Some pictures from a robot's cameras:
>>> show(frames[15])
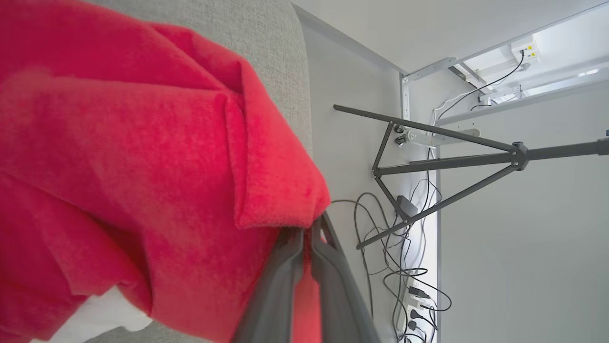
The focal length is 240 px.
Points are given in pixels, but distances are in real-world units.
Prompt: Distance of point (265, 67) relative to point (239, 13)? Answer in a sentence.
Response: The direct distance between point (239, 13) and point (265, 67) works out to 56 mm.

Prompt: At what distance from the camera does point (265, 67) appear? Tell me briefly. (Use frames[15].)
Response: In camera coordinates, point (265, 67) has a depth of 230 mm.

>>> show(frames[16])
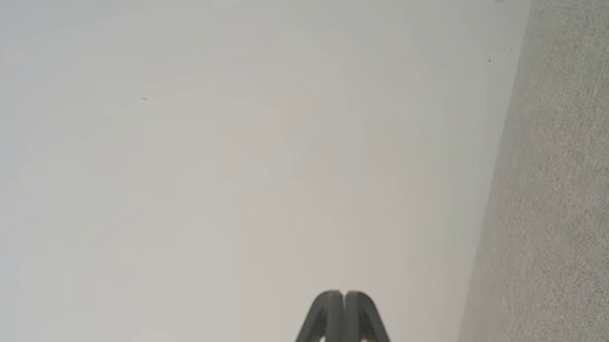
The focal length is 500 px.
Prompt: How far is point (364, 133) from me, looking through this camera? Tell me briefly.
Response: The distance from the camera to point (364, 133) is 558 mm.

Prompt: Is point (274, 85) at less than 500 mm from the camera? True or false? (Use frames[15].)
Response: True.

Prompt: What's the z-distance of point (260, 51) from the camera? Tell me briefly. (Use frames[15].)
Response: The depth at point (260, 51) is 230 mm.

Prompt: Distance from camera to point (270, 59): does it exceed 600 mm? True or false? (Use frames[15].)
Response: False.

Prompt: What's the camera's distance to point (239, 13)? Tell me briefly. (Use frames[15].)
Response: Point (239, 13) lies at roughly 221 mm from the camera.

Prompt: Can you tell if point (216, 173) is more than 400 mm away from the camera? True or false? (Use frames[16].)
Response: True.

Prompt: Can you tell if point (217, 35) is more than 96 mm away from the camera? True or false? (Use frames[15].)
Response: True.

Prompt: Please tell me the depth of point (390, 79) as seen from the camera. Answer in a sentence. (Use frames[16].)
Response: The estimated depth of point (390, 79) from the camera is 545 mm.

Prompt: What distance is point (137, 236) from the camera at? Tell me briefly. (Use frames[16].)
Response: From the lens, point (137, 236) is about 589 mm away.

